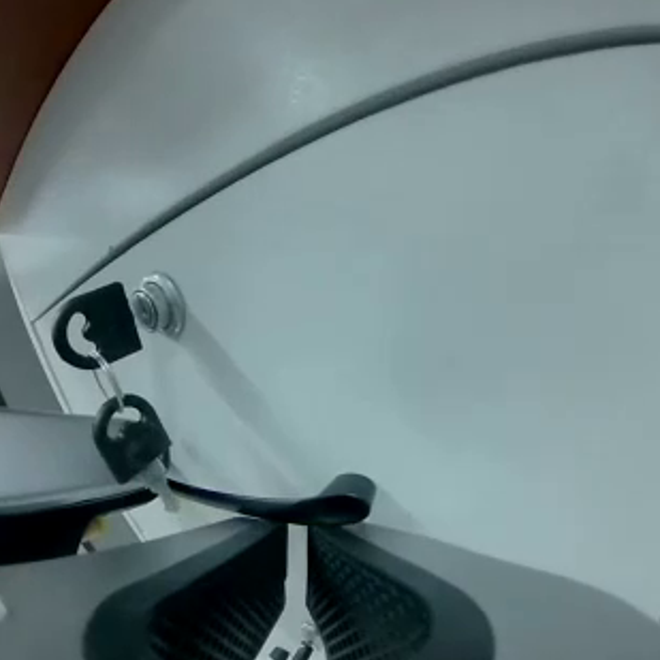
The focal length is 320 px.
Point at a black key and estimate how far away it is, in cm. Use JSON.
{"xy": [92, 327], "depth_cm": 9.1}
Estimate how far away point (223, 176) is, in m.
0.071
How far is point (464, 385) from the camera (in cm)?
6.3
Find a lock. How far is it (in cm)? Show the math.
Position in the image: (156, 306)
Opposite edges: (145, 278), (176, 339)
Apparent span = sqrt((176 - 145)**2 + (339 - 278)**2) = 68 px
True span ~ 2.2 cm
Distance from the camera = focal length * true span / apparent span = 320 * 2.2 / 68 = 10.4 cm
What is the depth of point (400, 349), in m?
0.068
